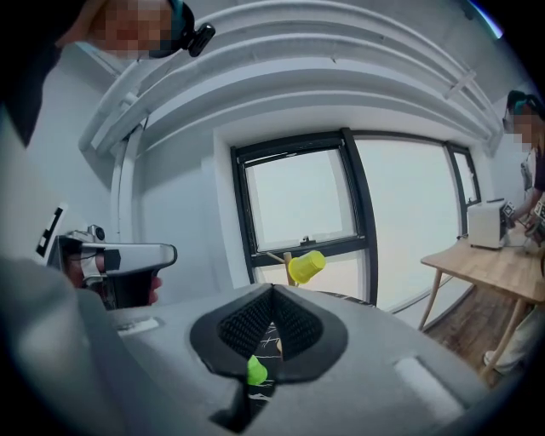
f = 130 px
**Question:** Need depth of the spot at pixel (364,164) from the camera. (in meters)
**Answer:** about 0.892 meters

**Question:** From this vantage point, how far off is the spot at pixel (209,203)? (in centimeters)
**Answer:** about 65.6 centimeters

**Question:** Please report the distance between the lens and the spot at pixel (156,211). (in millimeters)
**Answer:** about 719 millimeters

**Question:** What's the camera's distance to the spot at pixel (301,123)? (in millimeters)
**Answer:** about 770 millimeters

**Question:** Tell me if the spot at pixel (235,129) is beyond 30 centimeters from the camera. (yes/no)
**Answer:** yes

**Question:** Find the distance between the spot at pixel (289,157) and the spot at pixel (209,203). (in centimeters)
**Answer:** about 66.0 centimeters

